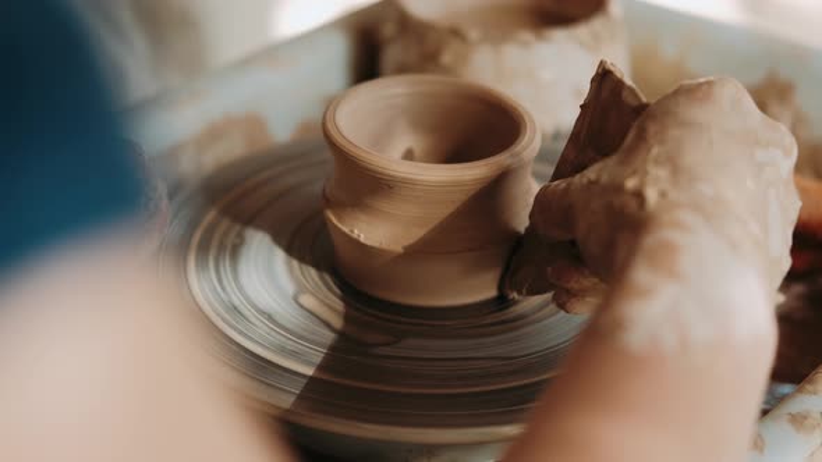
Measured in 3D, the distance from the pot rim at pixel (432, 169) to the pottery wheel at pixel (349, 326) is 8.4 cm.
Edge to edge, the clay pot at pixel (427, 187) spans 10.0 cm.
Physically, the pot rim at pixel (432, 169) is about 9.2 cm in length.
